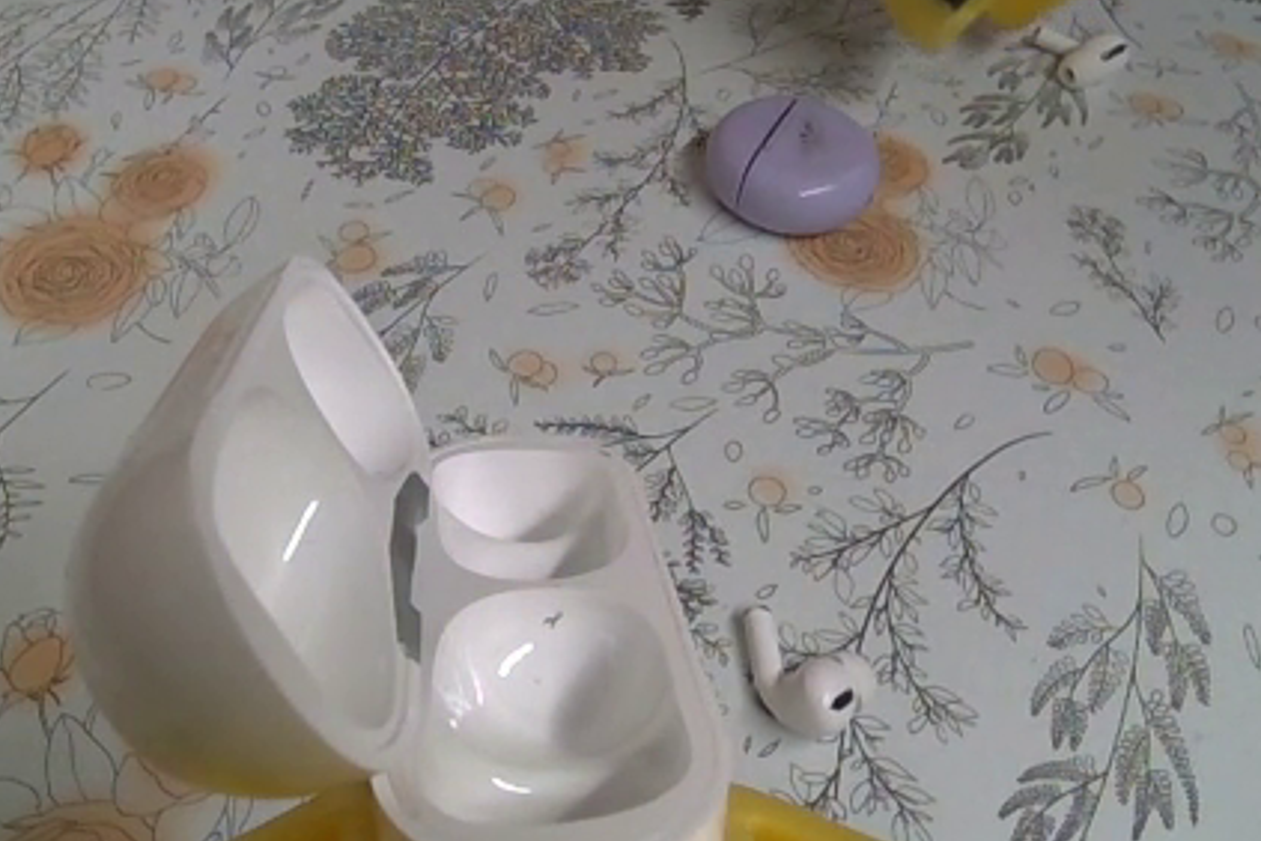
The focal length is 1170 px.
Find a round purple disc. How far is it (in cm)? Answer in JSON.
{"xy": [791, 162], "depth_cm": 32.6}
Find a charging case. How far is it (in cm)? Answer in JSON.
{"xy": [314, 603], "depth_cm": 7.1}
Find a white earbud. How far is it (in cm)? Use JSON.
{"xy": [824, 693], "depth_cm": 22.9}
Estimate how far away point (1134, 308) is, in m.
0.32
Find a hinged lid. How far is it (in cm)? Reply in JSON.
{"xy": [239, 618], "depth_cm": 6.4}
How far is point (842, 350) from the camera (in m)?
0.31
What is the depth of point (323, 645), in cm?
7.0
